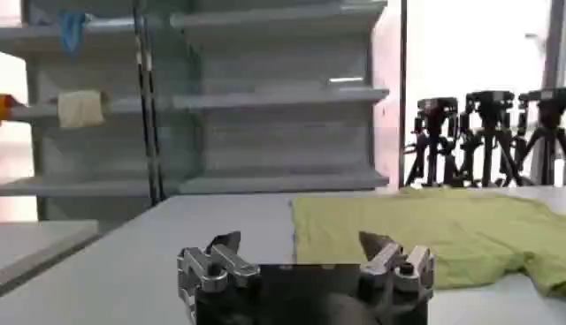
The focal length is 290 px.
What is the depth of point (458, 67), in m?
1.662
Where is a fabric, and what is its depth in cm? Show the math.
Pixel: (81, 104)
Edge pixels: (58, 112), (104, 106)
Size in the image = sqrt((104 - 58)^2 + (112 - 106)^2) = 46 px
Physical size ≈ 19.5 cm
Distance = focal length * physical size / size in the image = 290 * 19.5 / 46 = 122.9 cm
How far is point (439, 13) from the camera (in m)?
1.620
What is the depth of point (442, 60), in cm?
165.6
